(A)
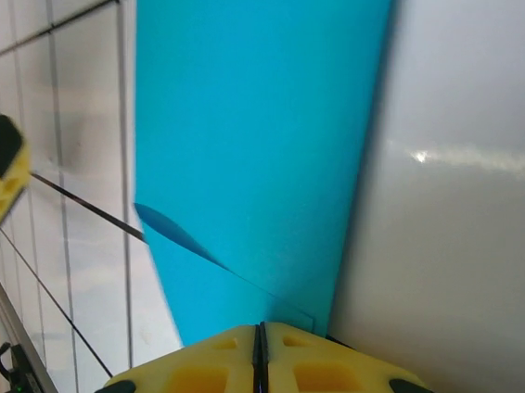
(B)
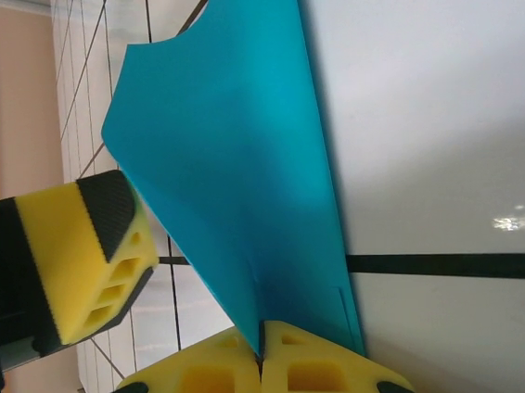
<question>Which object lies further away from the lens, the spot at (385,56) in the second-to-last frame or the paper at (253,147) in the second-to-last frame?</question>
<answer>the paper at (253,147) in the second-to-last frame</answer>
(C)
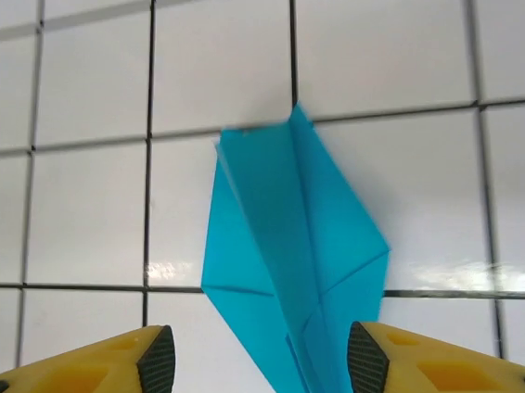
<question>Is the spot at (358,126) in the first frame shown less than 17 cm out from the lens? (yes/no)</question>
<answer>yes</answer>
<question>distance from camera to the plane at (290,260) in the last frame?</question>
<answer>19.5 cm</answer>
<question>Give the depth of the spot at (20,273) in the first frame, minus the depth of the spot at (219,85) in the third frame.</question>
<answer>15.7 cm</answer>
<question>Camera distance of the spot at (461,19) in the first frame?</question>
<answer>6.3 cm</answer>
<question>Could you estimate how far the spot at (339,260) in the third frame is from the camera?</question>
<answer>20.4 cm</answer>
